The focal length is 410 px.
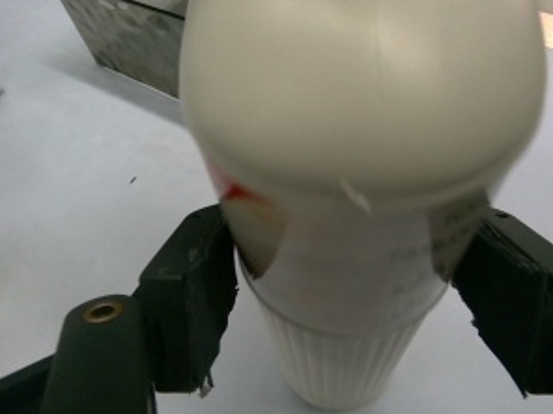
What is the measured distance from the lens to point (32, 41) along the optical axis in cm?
38.6

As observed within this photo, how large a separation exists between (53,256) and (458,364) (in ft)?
0.759

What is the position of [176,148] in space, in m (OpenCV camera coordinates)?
(-0.069, -0.041, 0.289)

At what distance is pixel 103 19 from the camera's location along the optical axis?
29.2 centimetres

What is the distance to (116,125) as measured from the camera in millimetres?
309

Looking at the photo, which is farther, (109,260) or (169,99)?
(169,99)

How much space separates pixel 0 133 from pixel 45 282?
0.476 feet

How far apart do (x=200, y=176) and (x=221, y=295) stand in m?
0.195

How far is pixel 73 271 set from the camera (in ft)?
0.793

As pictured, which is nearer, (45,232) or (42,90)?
(45,232)

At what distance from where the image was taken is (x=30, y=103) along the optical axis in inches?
13.16

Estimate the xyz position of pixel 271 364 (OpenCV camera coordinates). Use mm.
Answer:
(-2, 77, 199)

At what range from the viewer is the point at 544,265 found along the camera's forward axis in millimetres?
67

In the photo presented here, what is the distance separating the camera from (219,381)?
197 mm

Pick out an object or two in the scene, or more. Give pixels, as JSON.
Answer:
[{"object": "bottle", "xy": [361, 125]}]

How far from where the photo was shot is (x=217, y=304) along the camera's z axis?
0.271ft

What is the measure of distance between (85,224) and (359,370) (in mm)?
197

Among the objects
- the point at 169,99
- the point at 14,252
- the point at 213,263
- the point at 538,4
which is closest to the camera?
the point at 213,263
